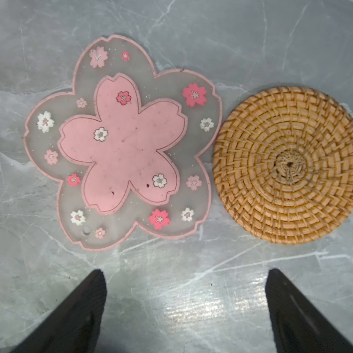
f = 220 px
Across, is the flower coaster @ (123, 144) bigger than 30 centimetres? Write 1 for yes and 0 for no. 0
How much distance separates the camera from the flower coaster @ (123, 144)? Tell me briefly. Measured from the camera, the flower coaster @ (123, 144) is 16.7 centimetres away.
